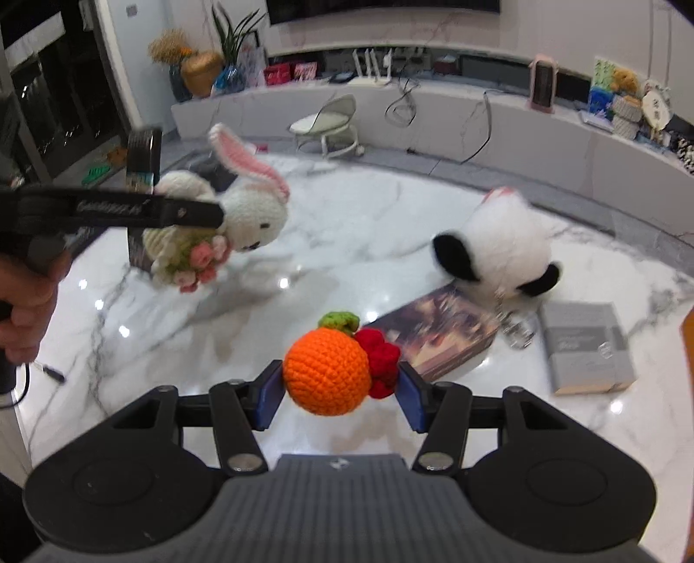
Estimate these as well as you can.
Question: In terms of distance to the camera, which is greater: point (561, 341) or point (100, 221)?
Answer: Point (561, 341)

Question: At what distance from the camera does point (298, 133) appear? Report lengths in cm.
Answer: 124.7 cm

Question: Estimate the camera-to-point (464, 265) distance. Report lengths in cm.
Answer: 24.1 cm

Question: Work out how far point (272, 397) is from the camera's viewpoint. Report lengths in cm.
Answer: 11.1 cm

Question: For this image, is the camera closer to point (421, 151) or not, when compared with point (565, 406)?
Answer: No

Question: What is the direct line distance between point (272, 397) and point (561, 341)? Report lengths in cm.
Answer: 21.5 cm

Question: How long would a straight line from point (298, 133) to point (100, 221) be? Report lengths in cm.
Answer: 129.4 cm

